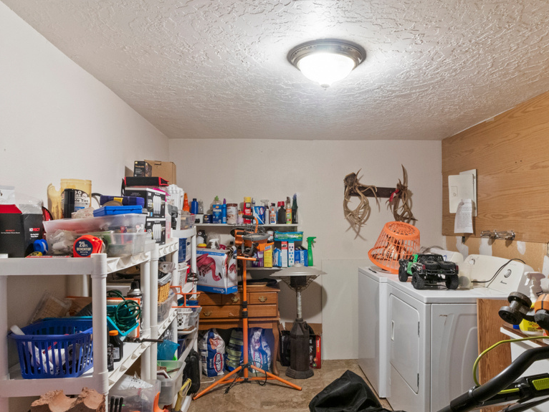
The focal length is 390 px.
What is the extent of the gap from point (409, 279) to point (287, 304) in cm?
145

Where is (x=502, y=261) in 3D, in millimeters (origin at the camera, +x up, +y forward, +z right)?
(-417, 2782, 1691)

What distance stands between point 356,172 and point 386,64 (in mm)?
1967

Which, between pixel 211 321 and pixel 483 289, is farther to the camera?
pixel 211 321

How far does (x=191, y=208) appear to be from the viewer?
3.75m

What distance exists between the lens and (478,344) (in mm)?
2208

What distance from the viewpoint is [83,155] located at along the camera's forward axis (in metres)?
2.15

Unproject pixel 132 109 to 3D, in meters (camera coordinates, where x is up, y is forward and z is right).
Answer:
(0.69, 2.90, -1.02)

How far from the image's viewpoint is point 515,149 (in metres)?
2.72

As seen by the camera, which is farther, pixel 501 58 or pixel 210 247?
pixel 210 247

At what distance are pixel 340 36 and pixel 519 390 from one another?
1.52 meters

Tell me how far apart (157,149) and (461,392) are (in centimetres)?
302

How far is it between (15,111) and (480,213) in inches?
128

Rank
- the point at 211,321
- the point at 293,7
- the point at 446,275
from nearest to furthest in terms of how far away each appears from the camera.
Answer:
1. the point at 293,7
2. the point at 446,275
3. the point at 211,321

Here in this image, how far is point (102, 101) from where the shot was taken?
7.81 feet

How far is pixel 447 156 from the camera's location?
12.5 ft

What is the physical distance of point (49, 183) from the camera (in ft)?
5.93

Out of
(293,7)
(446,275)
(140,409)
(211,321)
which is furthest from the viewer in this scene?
(211,321)

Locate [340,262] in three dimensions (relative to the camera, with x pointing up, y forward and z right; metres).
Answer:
(-0.59, 3.92, 0.68)

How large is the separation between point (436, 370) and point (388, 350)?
58 centimetres

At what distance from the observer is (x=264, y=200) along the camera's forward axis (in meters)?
3.91

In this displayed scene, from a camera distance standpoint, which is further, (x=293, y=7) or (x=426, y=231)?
(x=426, y=231)

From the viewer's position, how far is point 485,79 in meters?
2.23
